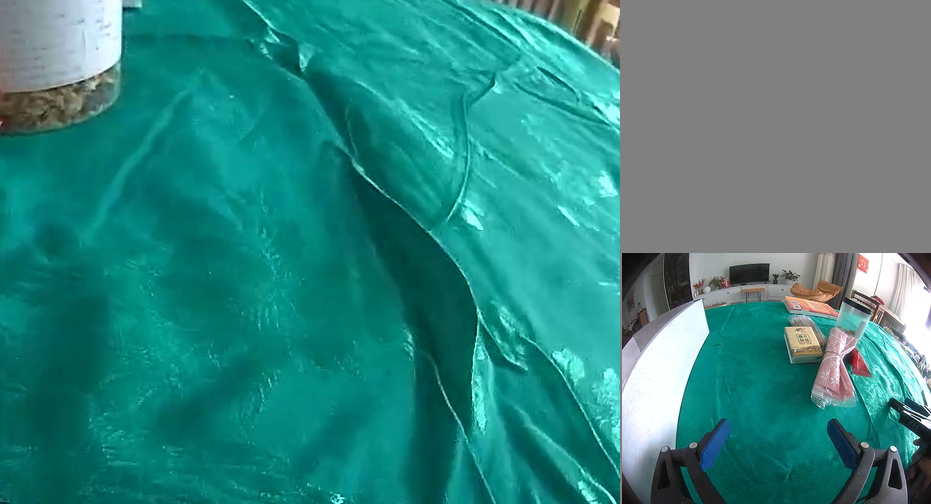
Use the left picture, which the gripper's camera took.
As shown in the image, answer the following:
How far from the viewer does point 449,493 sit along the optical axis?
0.136m

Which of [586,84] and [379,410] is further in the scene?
[586,84]

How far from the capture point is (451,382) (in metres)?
0.163

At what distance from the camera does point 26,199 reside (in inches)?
7.43

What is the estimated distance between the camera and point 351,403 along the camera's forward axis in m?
0.152

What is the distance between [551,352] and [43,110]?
0.214 metres

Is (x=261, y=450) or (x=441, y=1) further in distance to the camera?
(x=441, y=1)

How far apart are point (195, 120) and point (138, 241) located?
0.089 metres

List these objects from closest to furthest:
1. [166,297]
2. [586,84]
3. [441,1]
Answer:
1. [166,297]
2. [586,84]
3. [441,1]

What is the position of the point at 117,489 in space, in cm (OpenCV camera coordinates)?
(-4.2, 5.2, 11.7)

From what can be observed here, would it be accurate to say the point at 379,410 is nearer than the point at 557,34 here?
Yes

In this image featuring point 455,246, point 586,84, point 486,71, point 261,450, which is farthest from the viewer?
point 586,84

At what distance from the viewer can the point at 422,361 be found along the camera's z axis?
169 millimetres

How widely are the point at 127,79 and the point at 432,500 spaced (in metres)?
0.234

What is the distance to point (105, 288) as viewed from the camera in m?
0.163

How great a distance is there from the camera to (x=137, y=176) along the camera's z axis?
0.693 feet

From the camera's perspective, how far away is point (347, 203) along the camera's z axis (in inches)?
8.82

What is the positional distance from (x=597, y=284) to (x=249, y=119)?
6.55 inches

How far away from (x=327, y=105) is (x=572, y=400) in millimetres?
180

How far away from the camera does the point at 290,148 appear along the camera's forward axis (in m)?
0.247

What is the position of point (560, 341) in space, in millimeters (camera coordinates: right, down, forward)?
(89, 27, 193)

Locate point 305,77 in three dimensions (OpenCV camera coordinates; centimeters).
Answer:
(0.0, -9.4, 30.8)

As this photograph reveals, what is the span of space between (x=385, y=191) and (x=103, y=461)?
0.503 ft
